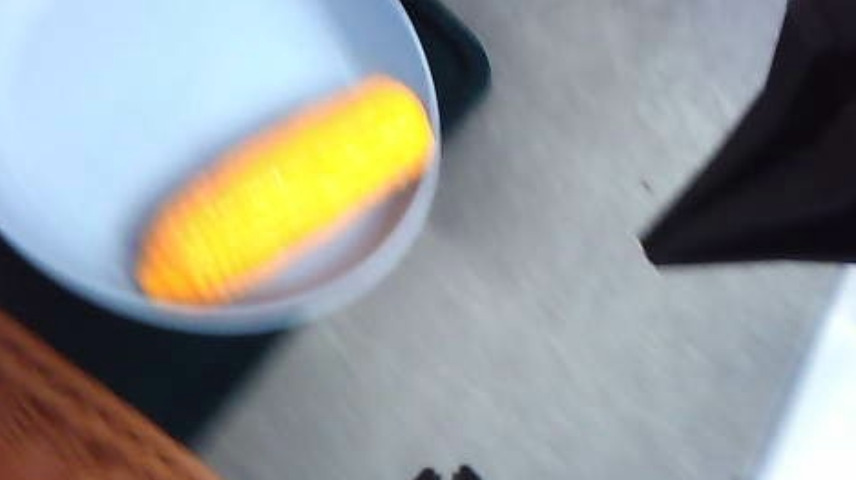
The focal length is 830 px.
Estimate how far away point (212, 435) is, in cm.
32.9
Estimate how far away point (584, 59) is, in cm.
47.4
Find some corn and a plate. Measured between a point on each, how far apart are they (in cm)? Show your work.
Corn: pixel (285, 188), depth ≈ 33.1 cm
Plate: pixel (72, 17), depth ≈ 35.7 cm
Difference in the image plane ≈ 12.3 cm
Depth difference = 35.7 - 33.1 = 2.6 cm
Straight-line distance = √(difference in the image plane² + depth difference²) = √(12.3² + 2.6²) = 12.6 cm
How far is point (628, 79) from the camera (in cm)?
48.2
